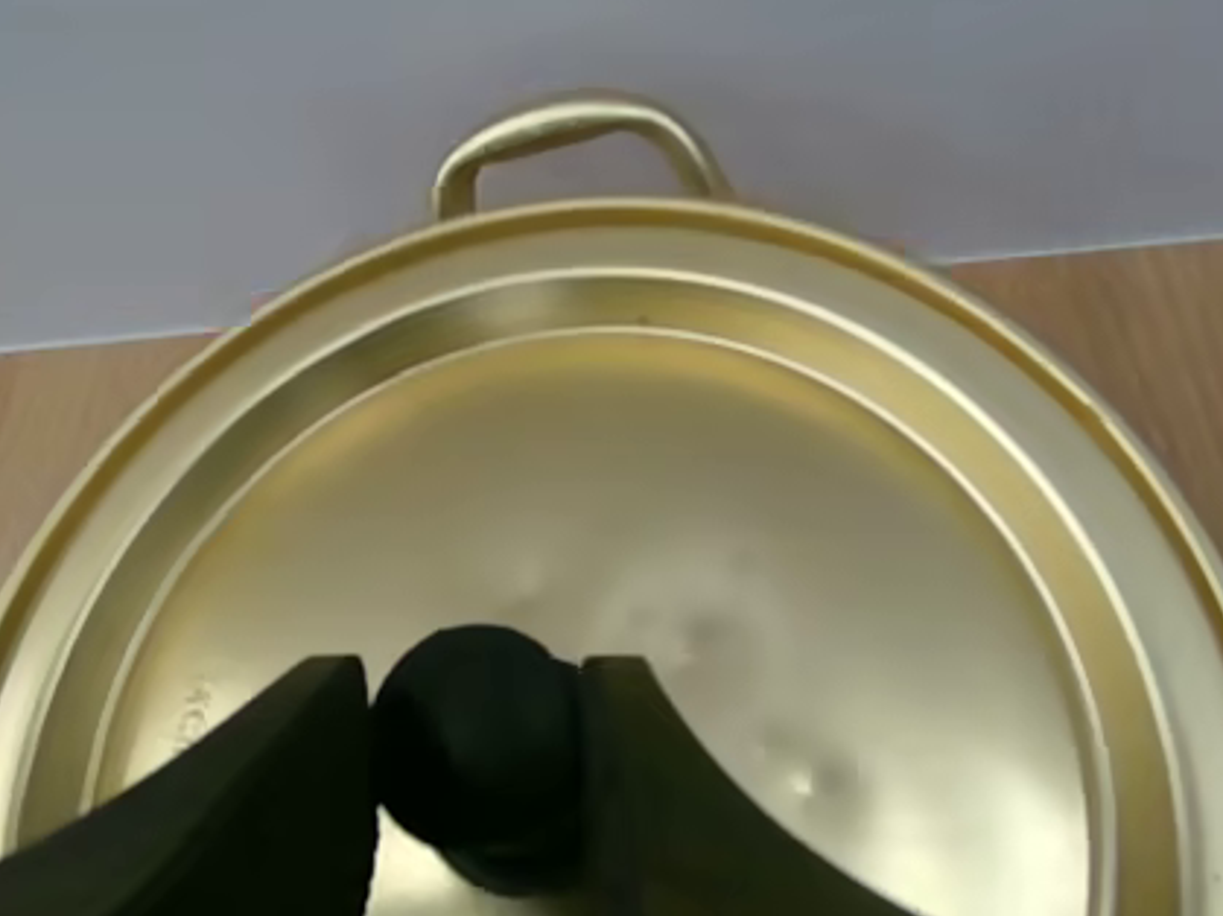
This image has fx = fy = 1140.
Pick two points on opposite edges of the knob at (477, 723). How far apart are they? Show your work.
True size ≈ 3.0 cm
Opposite edges: (474, 625), (484, 887)
Apparent size = √((484 − 474)² + (887 − 625)²) = 262 px
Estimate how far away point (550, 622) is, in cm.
17.2
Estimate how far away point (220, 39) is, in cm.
21.1
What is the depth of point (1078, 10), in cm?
19.5
